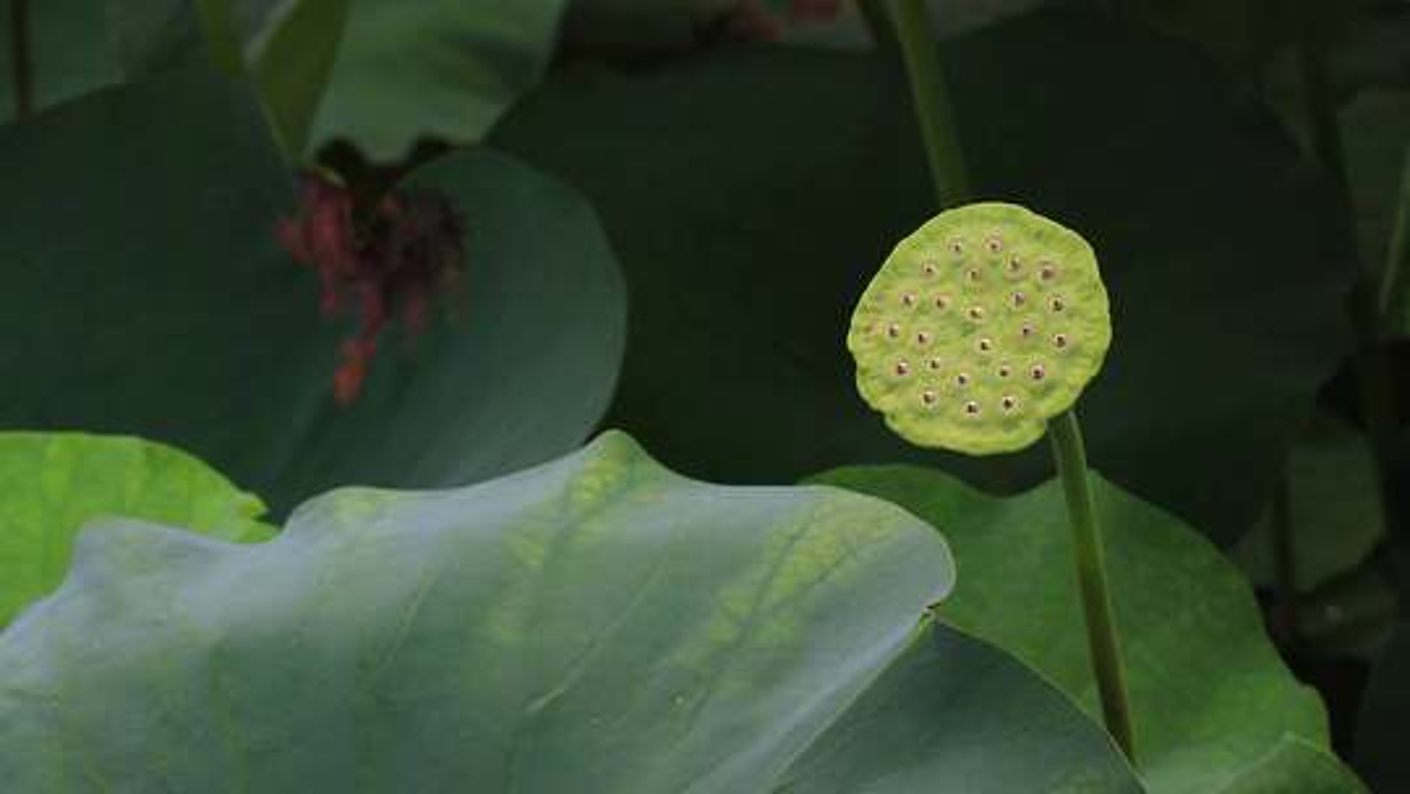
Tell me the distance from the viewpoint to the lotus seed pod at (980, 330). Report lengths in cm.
Around 133.2 cm.
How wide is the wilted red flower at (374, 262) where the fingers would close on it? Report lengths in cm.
Around 9.2 cm.
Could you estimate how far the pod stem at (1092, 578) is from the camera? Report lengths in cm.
Around 142.3 cm.
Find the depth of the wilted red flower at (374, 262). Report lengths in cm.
Around 201.9 cm.
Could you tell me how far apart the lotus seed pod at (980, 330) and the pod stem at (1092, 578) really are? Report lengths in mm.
Around 135 mm.
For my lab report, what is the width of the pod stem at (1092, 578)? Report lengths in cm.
Around 1.0 cm.
